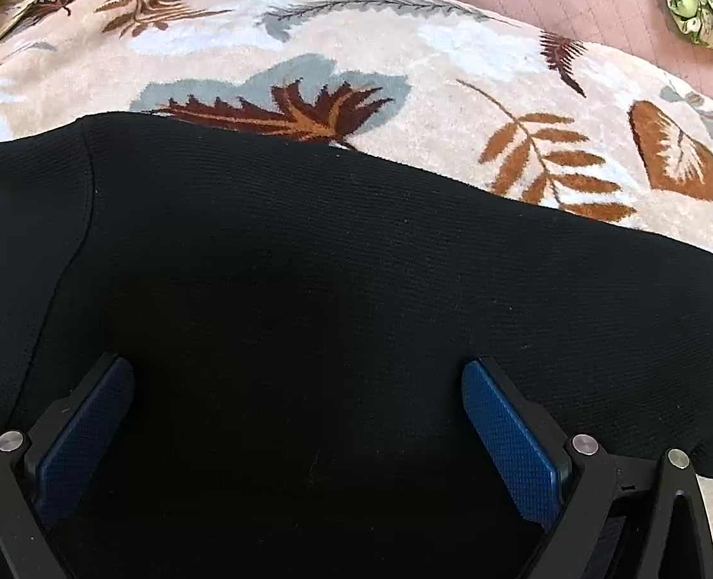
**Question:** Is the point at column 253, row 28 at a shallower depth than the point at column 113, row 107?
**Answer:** No

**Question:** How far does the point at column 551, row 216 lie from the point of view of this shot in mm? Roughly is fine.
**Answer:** The depth at the point at column 551, row 216 is 144 mm.

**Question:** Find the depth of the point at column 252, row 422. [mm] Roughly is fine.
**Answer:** Relative to the camera, the point at column 252, row 422 sits at a depth of 97 mm.

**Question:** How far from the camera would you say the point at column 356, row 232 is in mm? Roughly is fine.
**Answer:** In this image, the depth of the point at column 356, row 232 is roughly 116 mm.

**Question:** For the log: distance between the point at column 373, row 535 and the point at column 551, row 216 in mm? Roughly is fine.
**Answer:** In the real scene, the point at column 373, row 535 and the point at column 551, row 216 are separated by 130 mm, point to point.

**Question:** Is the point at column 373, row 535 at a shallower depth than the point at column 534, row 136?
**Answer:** Yes

